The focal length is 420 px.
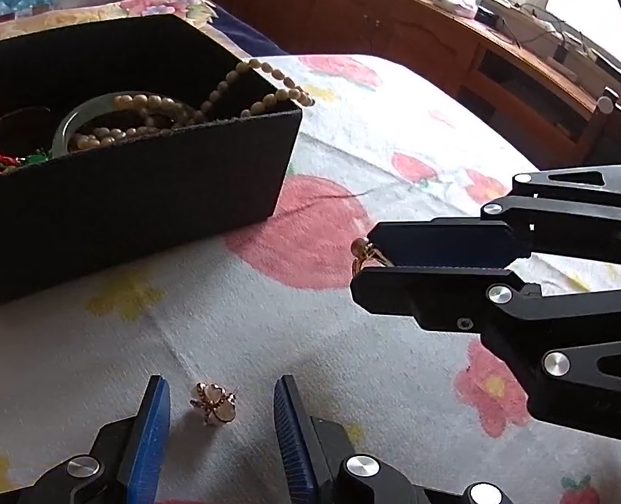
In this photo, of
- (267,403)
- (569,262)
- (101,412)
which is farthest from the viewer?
(569,262)

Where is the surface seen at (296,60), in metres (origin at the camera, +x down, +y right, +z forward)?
(-0.165, -0.006, 0.333)

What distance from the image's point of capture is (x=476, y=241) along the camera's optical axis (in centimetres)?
14.1

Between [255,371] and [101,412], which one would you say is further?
[255,371]

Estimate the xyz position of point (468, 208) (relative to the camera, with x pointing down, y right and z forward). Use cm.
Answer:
(-2.8, 10.1, 25.0)

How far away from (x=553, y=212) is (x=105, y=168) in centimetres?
15.0

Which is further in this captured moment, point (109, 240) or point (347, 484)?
point (109, 240)

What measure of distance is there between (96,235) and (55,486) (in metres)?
0.090

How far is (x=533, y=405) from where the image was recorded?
0.090 meters

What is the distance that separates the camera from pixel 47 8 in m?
1.265

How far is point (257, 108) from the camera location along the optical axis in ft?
0.492

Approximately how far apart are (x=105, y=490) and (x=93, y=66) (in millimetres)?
208

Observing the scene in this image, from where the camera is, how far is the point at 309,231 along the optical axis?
0.624ft

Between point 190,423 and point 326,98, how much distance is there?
248 mm

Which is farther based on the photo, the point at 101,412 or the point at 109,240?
the point at 109,240

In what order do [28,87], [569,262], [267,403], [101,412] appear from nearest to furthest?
[101,412]
[267,403]
[28,87]
[569,262]

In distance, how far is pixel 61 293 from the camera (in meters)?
0.131

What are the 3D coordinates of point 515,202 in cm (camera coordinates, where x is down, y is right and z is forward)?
(-1.9, 7.8, 14.2)

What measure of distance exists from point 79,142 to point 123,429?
117 millimetres

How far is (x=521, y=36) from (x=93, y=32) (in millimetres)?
1561

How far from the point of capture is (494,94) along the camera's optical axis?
1.120 metres

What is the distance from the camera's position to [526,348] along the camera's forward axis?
0.098 m

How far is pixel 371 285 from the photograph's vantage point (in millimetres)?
132
